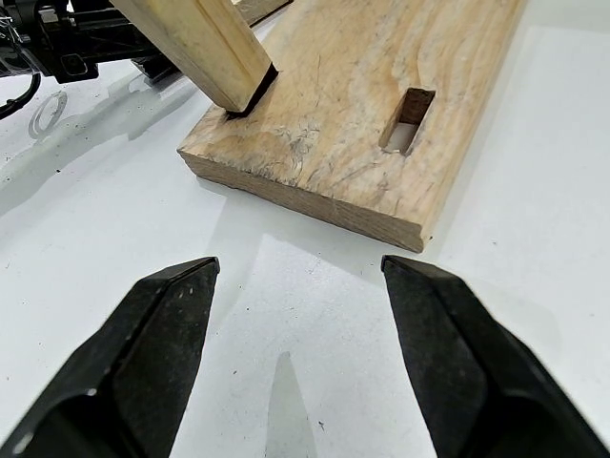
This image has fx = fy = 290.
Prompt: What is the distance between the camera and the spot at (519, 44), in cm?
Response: 16.3

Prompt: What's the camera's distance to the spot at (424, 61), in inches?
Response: 5.6

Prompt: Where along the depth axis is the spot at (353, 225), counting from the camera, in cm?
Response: 13.5

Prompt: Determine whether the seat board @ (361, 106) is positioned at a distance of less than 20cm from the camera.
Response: Yes.

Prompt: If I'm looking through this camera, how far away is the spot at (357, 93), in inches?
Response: 5.7

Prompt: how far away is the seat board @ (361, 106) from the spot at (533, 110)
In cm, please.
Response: 8.5

